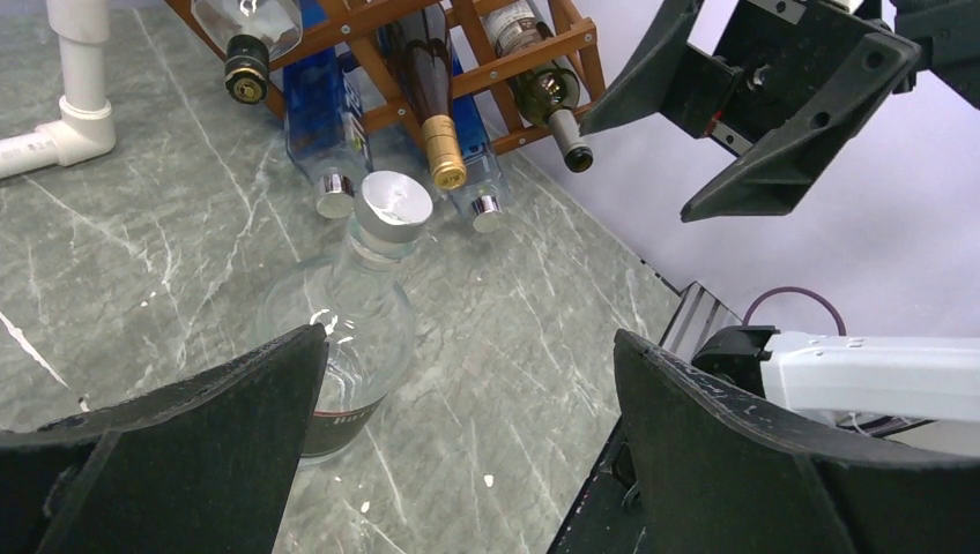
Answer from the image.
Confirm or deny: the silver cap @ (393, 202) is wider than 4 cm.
Nope
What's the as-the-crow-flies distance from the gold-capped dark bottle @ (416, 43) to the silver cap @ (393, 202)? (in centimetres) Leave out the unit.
32.5
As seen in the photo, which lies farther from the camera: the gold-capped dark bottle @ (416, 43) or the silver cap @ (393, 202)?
gold-capped dark bottle
